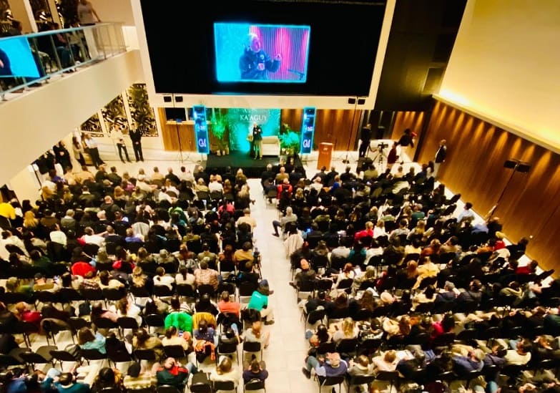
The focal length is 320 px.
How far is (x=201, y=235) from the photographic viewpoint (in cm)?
752

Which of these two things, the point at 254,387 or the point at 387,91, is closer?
the point at 254,387

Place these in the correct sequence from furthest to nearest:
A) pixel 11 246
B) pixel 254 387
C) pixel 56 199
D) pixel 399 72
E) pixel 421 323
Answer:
pixel 399 72 > pixel 56 199 > pixel 11 246 > pixel 421 323 > pixel 254 387

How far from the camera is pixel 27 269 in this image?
6340 mm

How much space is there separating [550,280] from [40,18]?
1782 centimetres

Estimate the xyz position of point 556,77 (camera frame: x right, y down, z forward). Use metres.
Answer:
(7.58, -3.25, 8.63)

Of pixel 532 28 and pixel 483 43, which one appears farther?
pixel 483 43

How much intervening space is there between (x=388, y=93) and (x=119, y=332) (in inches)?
494

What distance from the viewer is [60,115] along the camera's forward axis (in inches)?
335

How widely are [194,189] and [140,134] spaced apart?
5.24 meters

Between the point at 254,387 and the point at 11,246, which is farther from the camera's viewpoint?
the point at 11,246

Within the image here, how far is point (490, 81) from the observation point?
35.7 feet

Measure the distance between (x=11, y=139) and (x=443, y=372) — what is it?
9406 mm

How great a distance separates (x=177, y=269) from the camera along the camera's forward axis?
7043mm

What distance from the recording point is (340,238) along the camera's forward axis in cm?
784

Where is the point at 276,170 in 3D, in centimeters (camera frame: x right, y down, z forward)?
(-13, -96, 1148)

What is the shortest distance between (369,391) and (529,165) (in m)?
8.03

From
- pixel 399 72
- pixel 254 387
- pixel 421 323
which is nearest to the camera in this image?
pixel 254 387

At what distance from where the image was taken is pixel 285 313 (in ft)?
22.7

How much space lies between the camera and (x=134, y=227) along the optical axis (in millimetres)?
7852

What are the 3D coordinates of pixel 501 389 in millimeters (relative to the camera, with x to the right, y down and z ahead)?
(3369, 2934, 4793)

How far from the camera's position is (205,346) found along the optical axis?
522 centimetres

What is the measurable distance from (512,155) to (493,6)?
5.46 metres
